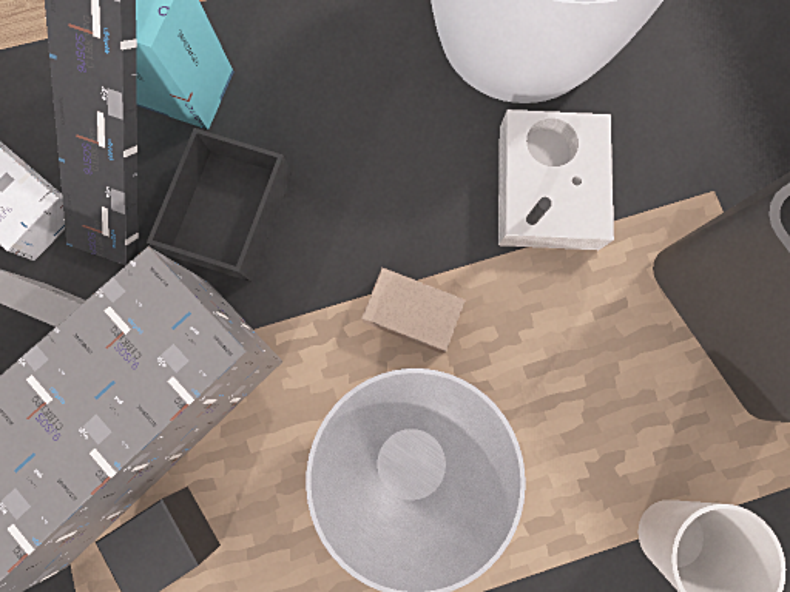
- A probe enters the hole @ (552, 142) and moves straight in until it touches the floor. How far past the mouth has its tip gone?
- 2 centimetres
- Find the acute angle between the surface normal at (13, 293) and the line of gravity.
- 0°
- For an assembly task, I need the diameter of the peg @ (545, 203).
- 1 centimetre
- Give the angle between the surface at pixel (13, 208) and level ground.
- 0°
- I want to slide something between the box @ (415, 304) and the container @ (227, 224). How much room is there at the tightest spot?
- 10 centimetres
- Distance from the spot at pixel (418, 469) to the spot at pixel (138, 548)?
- 21 centimetres
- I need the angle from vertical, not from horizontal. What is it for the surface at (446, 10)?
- 5°
